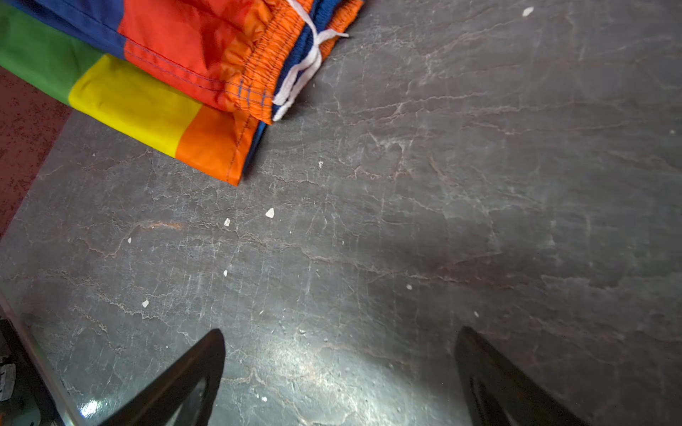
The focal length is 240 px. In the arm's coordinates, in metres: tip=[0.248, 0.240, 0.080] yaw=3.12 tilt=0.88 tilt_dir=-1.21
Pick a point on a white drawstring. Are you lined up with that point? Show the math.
White drawstring: pixel (309, 65)
Where the gripper would land, going straight down: (378, 324)
Gap right in the image ≈ -0.046 m
Gap up in the image ≈ 0.204 m
Image right, in the arm's axes = (cos(yaw), sin(yaw)) = (cos(3.12), sin(3.12)) = (-1.000, 0.022)
Image up, in the arm's axes = (-sin(yaw), cos(yaw)) = (-0.022, -1.000)
Move = gap right · image right + gap up · image up = -0.046 · (-1.000, 0.022) + 0.204 · (-0.022, -1.000) = (0.042, -0.205) m
Goal = tip + move = (0.248, 0.240) + (0.042, -0.205) = (0.290, 0.035) m
Length of the move = √(0.042² + (-0.205)²) = 0.209 m
Lined up (within 0.02 m)? 0.209 ≥ 0.02, so no
